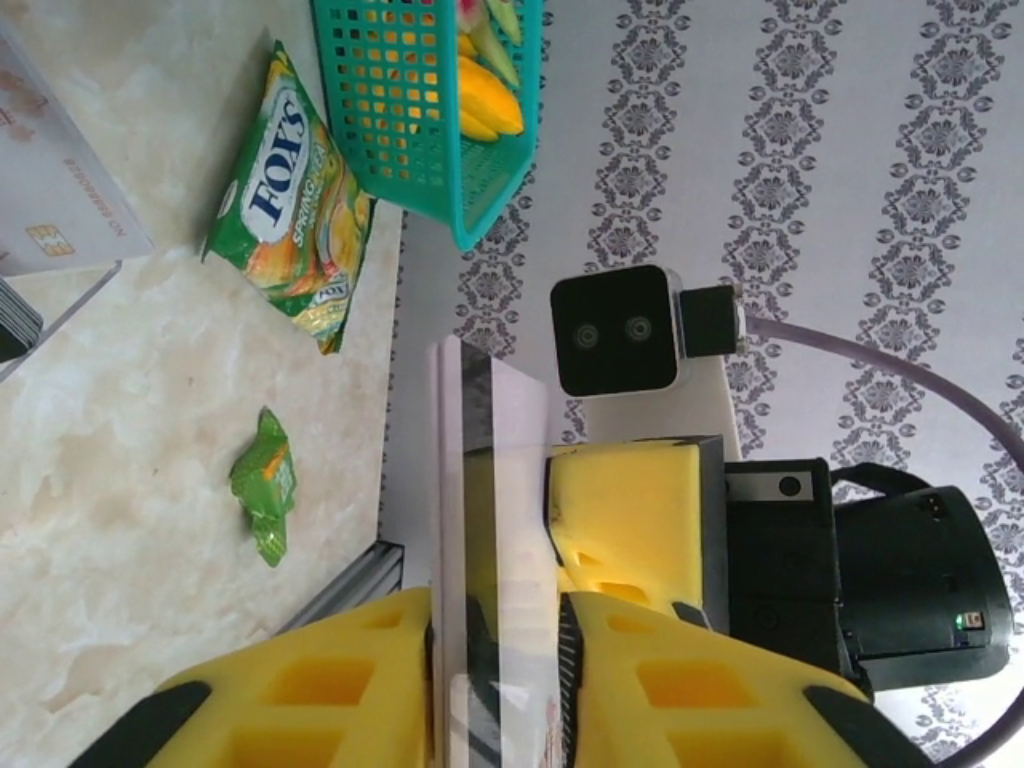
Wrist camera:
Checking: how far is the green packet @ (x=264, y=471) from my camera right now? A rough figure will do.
39 cm

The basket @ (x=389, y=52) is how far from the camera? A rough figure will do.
39 cm

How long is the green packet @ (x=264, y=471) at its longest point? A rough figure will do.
10 cm

